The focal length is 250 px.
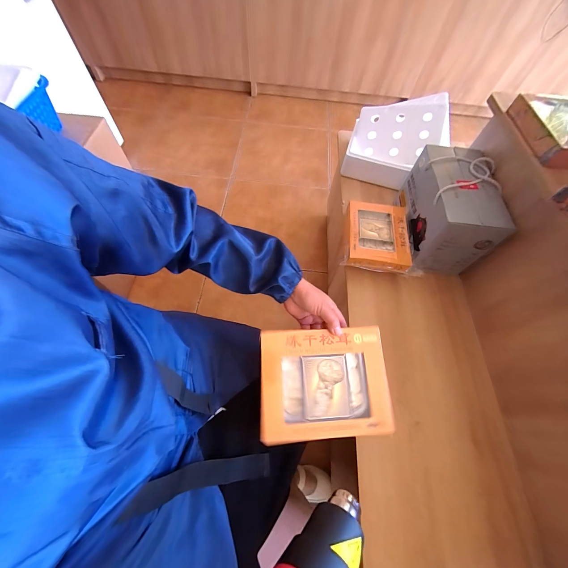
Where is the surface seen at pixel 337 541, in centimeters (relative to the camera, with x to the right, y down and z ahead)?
(5.0, 23.8, 23.2)

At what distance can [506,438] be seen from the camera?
51.2 centimetres

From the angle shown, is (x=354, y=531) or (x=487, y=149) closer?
(x=354, y=531)

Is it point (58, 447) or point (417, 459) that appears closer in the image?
point (58, 447)

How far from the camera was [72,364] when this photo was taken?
0.566 ft

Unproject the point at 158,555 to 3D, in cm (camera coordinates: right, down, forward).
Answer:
(-16.2, 35.0, 32.3)

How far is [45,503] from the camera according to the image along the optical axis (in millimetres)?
138

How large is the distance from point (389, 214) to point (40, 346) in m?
0.742

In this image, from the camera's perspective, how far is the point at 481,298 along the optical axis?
63.7cm

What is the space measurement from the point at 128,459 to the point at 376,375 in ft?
1.120

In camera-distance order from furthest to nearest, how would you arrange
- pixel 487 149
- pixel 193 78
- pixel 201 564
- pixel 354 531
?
pixel 193 78 > pixel 487 149 > pixel 201 564 > pixel 354 531

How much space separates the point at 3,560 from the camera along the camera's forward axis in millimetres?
130

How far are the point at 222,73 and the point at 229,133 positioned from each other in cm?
64.3

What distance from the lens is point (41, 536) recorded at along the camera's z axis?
14.1 cm

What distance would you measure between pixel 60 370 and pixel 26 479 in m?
0.058

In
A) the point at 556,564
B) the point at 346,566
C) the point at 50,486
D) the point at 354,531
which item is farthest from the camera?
the point at 556,564

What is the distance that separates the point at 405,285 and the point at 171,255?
0.600 m

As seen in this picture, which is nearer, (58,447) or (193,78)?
(58,447)

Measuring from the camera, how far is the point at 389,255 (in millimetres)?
632

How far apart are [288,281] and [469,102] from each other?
7.052 ft

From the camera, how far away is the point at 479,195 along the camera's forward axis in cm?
58.8

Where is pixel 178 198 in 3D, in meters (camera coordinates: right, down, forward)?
(-0.143, -0.116, 0.338)

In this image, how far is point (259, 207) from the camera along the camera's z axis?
1353mm
